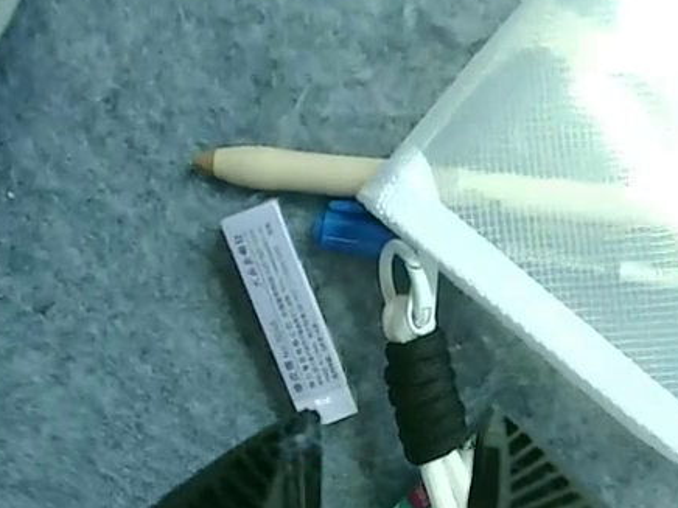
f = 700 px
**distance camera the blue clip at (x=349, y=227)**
18.2 cm

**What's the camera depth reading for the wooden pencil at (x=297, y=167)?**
18.1 cm

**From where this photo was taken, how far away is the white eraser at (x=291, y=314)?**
17.9 cm

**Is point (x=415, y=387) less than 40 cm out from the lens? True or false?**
true

